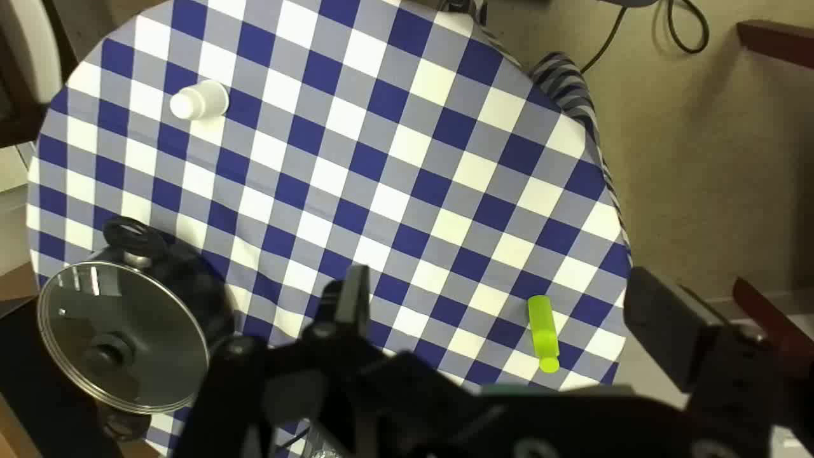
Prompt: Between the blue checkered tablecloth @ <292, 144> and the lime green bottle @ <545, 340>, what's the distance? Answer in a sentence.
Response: A straight line from the blue checkered tablecloth @ <292, 144> to the lime green bottle @ <545, 340> would be 397 mm long.

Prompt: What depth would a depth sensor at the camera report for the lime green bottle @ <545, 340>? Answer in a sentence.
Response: In camera coordinates, the lime green bottle @ <545, 340> has a depth of 550 mm.

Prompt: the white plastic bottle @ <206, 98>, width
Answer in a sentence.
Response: The width across the white plastic bottle @ <206, 98> works out to 39 mm.

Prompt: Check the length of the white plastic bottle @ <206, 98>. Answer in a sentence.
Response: The true length of the white plastic bottle @ <206, 98>, not its pixel size, is 68 mm.

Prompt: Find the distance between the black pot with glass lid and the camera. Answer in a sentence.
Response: The black pot with glass lid lies at roughly 604 mm from the camera.

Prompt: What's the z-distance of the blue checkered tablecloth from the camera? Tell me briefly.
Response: The depth of the blue checkered tablecloth is 601 mm.

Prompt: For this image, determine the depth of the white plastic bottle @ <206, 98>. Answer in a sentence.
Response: From the lens, the white plastic bottle @ <206, 98> is about 558 mm away.

